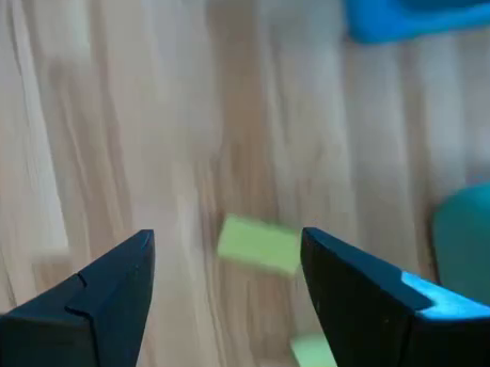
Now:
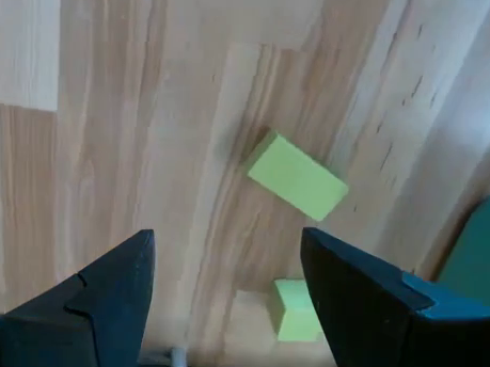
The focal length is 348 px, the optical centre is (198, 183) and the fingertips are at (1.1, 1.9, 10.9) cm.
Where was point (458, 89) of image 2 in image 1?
[353, 133]
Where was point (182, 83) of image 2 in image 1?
[148, 201]
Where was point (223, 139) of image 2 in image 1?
[193, 231]
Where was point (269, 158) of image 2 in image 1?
[228, 235]
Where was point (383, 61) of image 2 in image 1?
[285, 136]
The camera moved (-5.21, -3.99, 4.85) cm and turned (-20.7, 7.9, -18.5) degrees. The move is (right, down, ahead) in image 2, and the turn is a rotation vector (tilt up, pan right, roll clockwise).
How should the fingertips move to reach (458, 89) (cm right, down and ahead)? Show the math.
Match in image 1: (353, 133)
Lens distortion: small
Corrected for the turn = (353, 133) rotated by (20.7, -7.9, 18.5) degrees = (339, 50)
Disparity in x = 339 - 458 = -119 px
Pixels from centre = 339 - 198 = 141 px
Depth = (focal length * move right - pixels from centre * move ahead) / disparity = (348 * (-5.21) - 141 * 4.85) / (-119) = (-1813.08 - 683.85) / (-119) = -2496.93 / (-119) = 21.0 cm
Right of the camera: about 15.9 cm
Down from the camera: about -5.7 cm
From the fingertips = (right, down, depth) - fingertips = (15.9, -5.7, 21.0) - (1.1, 1.9, 10.9) = (14.8, -7.6, 10.1) cm
Between the fingers? no
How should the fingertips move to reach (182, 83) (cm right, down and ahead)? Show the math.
Match in image 1: (148, 201)
Lens distortion: small
Corrected for the turn = (148, 201) rotated by (20.7, -7.9, 18.5) degrees = (112, 45)
Disparity in x = 112 - 182 = -70 px
Pixels from centre = 112 - 198 = -86 px
Depth = (focal length * move right - pixels from centre * move ahead) / disparity = (348 * (-5.21) - (-86) * 4.85) / (-70) = (-1813.08 - (-417.1)) / (-70) = -1395.98 / (-70) = 19.9 cm
Right of the camera = (x - centre x) * depth / focal length = (182 - 198) * 19.9 / 348 = -0.9 cm
Down from the camera = (y - centre y) * depth / focal length = (83 - 183) * 19.9 / 348 = -5.7 cm
From the fingertips = (right, down, depth) - fingertips = (-0.9, -5.7, 19.9) - (1.1, 1.9, 10.9) = (-2.0, -7.6, 9.0) cm
Between the fingers? no
